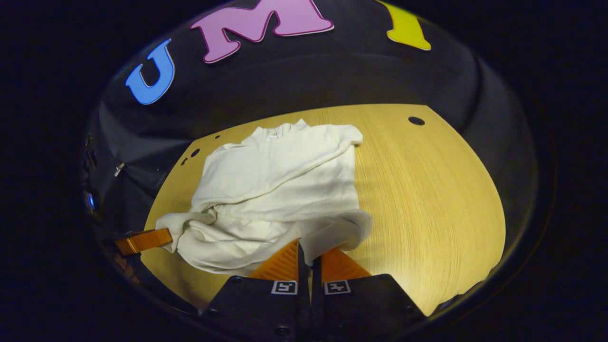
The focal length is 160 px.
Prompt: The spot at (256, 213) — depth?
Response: 25.5 centimetres

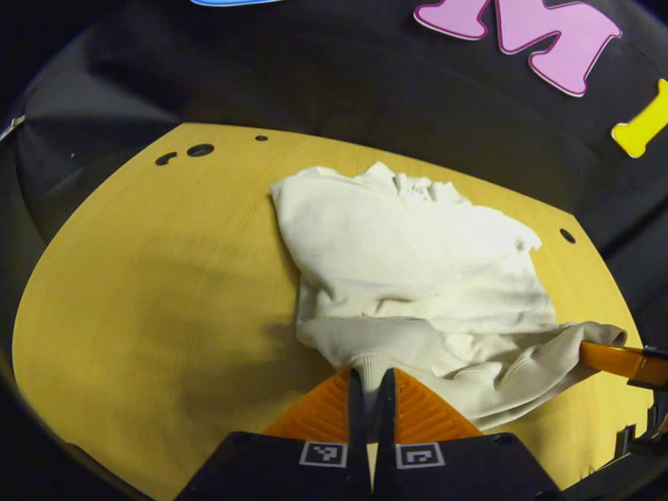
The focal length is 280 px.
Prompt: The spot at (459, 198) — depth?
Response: 43.9 centimetres

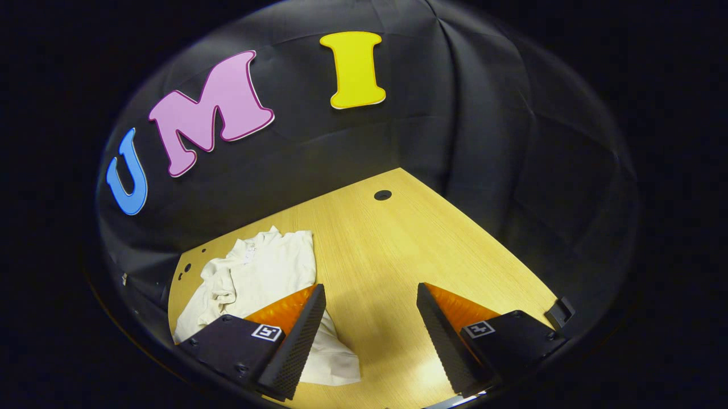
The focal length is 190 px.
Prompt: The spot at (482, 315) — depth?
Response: 7.5 centimetres

